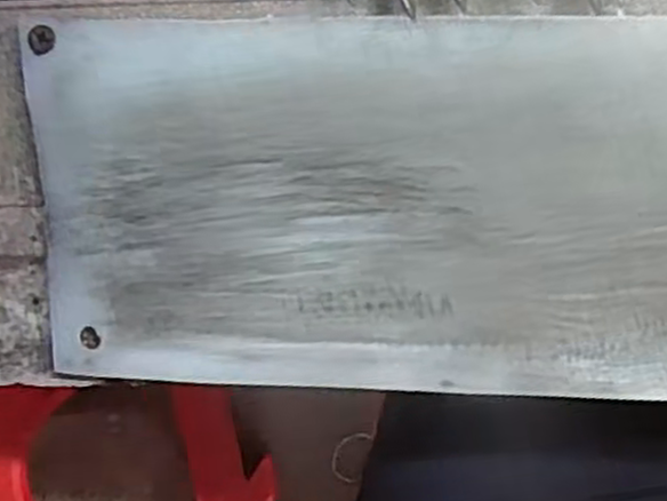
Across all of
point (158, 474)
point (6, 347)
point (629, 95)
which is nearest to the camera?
point (629, 95)

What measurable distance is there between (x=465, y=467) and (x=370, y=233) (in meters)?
0.168

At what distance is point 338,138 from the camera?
216 millimetres

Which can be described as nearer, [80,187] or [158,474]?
[80,187]

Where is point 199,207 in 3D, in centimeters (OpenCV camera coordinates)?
(-3.4, -1.1, 22.2)

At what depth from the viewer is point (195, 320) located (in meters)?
0.228

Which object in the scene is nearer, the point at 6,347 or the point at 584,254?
the point at 584,254

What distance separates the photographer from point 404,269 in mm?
220

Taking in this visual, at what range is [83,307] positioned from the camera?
23.0 cm

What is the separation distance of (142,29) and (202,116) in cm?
2.7

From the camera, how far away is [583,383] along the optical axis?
0.219 m

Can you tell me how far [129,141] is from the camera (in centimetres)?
22.2

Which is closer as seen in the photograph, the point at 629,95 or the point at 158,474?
the point at 629,95

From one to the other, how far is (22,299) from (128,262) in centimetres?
3.7

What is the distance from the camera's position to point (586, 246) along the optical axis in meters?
0.213

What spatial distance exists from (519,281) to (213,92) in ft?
0.296

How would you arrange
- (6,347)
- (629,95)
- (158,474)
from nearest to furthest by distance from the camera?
(629,95)
(6,347)
(158,474)

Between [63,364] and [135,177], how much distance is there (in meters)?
0.055

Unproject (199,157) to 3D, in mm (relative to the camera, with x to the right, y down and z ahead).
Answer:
(-34, -24, 221)

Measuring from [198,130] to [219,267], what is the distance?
0.116 feet

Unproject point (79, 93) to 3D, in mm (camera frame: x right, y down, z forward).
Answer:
(-65, -40, 221)

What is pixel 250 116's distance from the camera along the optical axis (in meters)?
0.217

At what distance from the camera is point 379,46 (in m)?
0.210
